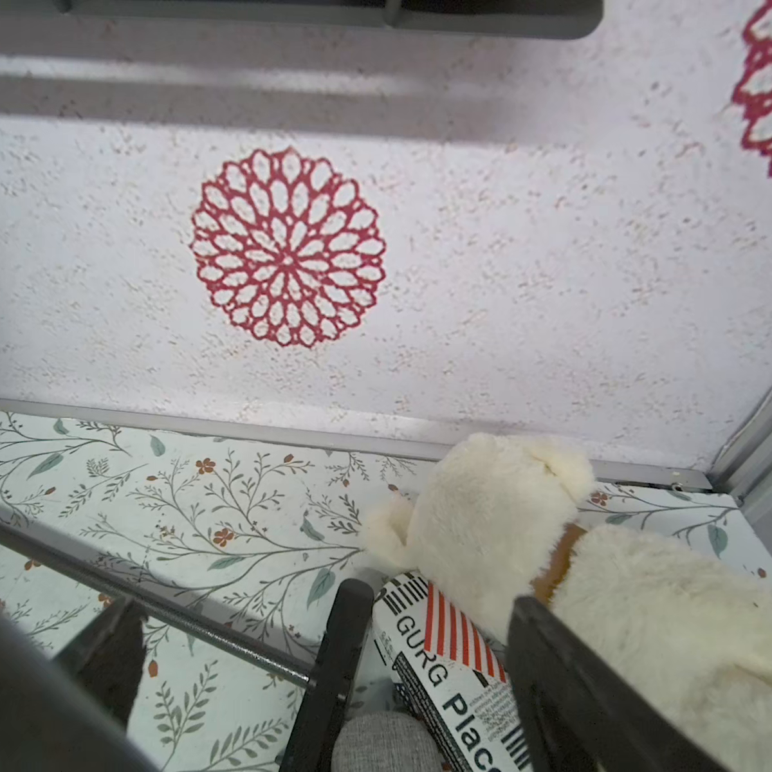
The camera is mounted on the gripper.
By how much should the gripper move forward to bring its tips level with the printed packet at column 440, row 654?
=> Approximately 0.108 metres.
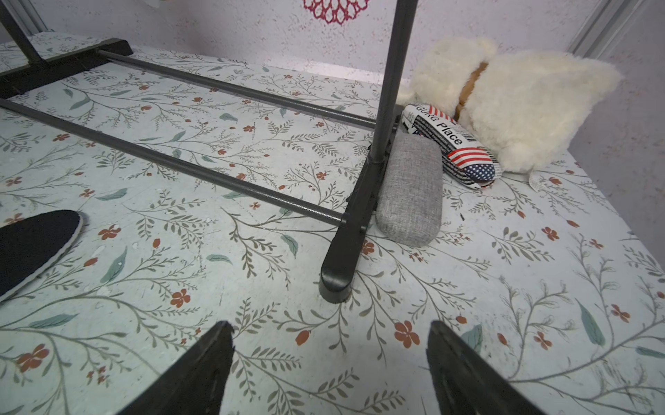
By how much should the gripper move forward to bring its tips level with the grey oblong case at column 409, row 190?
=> Approximately 0.150 metres.
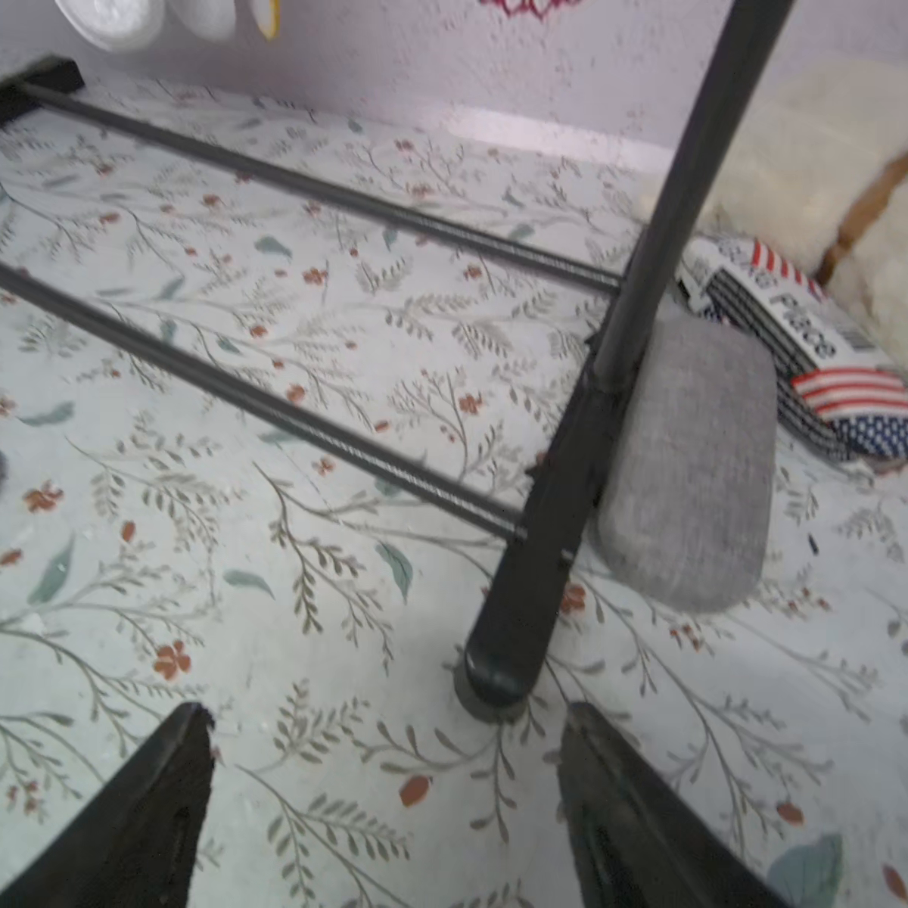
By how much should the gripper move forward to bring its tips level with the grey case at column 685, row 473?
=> Approximately 0.122 metres.
